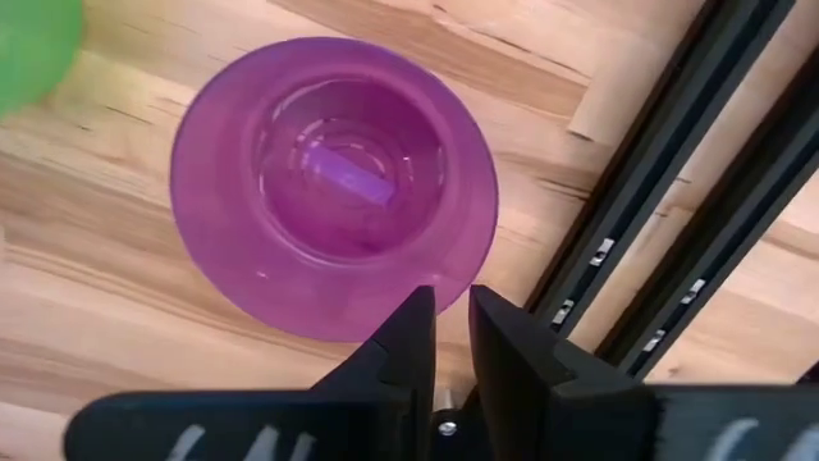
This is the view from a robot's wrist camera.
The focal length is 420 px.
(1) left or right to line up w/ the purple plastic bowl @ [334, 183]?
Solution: left
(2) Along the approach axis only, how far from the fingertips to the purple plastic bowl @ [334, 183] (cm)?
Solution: around 9.9cm
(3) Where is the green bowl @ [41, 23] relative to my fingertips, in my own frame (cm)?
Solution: left: 16.2cm / up: 7.5cm / forward: 8.9cm
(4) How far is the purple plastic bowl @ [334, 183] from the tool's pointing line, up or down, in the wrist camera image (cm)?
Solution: up: 0.7cm
